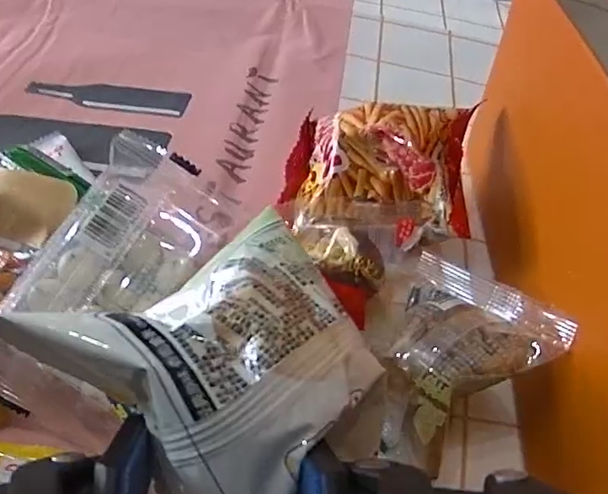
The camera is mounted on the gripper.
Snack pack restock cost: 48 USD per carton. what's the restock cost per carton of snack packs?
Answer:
It's 48 USD per carton.
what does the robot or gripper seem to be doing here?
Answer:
It seems to be picking up or moving packaged snacks.
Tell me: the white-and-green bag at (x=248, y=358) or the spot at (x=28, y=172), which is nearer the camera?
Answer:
The white-and-green bag at (x=248, y=358)
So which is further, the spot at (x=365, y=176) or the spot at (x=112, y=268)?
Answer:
The spot at (x=365, y=176)
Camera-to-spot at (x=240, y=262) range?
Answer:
14 centimetres
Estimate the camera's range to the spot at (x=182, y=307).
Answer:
13 centimetres
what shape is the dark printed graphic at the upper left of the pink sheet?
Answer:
It's shaped like a bottle lying on its side.
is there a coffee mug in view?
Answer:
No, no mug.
